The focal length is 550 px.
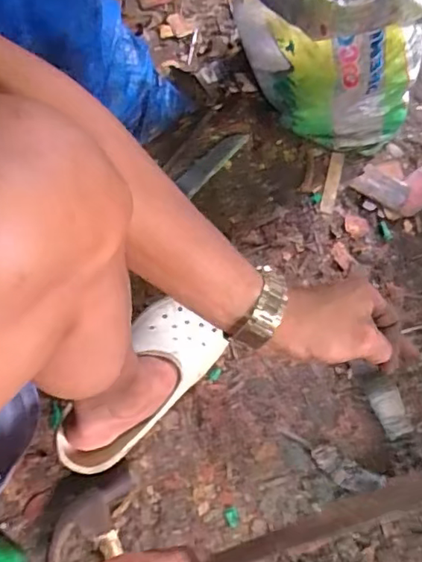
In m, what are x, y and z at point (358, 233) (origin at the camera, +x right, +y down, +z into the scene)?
(0.218, -0.070, 0.792)

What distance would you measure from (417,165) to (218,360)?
0.433m

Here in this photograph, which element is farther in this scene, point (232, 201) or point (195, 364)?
point (232, 201)

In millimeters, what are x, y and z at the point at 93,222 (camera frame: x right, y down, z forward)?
(-51, -26, 248)

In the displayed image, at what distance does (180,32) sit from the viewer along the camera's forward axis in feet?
3.090

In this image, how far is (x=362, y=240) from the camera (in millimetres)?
788

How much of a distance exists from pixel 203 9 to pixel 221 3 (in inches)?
1.28

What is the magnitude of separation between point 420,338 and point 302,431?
0.206 m

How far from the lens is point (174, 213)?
0.353 m

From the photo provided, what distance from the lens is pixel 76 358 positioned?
0.341 metres

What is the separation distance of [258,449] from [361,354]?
355mm

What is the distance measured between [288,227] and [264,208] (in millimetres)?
50

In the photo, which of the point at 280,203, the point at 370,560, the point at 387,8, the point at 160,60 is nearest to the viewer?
the point at 387,8

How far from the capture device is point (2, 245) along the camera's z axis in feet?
0.712

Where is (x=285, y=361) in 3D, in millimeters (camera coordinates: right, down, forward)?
(102, 106, 736)

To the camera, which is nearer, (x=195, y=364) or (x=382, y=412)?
(x=382, y=412)

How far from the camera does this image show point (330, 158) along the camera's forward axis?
0.832 meters

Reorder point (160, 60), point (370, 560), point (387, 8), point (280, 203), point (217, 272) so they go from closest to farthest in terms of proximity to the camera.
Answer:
1. point (217, 272)
2. point (387, 8)
3. point (370, 560)
4. point (280, 203)
5. point (160, 60)

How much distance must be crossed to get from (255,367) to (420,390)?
220 mm

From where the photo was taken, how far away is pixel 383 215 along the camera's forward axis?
2.607 feet

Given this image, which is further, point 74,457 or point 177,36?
point 177,36

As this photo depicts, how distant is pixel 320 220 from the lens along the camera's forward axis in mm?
802

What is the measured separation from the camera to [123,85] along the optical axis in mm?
752
